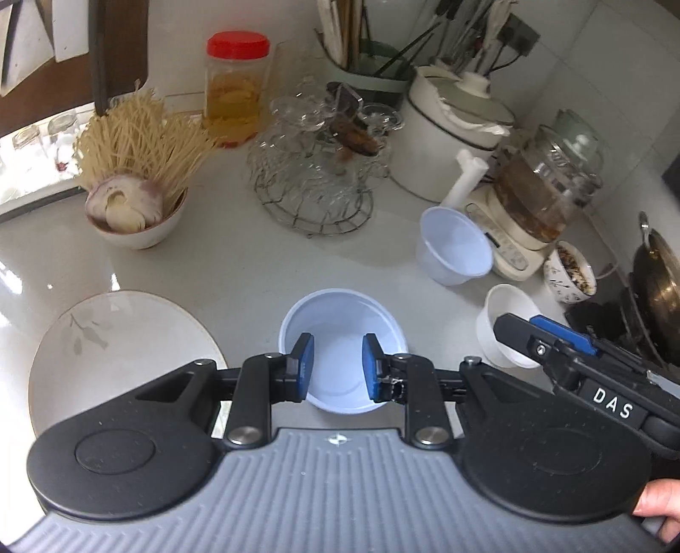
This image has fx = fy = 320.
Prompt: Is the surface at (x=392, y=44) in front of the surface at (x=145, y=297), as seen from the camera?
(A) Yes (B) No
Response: B

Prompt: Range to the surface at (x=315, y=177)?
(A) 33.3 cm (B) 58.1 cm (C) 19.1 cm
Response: A

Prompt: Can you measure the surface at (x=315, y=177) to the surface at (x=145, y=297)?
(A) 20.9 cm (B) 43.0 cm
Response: A

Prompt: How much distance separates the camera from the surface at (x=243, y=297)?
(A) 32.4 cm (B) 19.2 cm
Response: A

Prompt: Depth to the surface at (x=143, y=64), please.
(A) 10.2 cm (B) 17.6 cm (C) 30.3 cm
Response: C

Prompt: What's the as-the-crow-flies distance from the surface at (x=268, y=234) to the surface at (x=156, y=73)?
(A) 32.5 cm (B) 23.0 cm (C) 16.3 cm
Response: A

